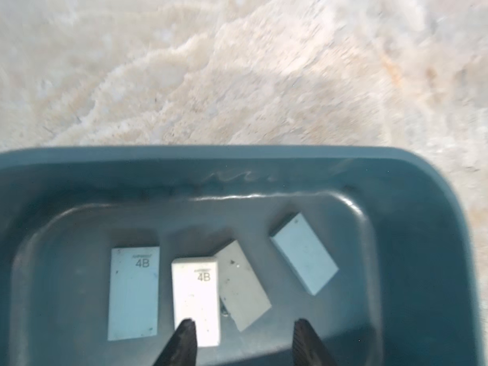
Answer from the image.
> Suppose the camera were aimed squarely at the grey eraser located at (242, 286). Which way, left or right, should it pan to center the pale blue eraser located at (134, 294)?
left
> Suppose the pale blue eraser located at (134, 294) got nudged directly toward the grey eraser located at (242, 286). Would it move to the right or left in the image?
right
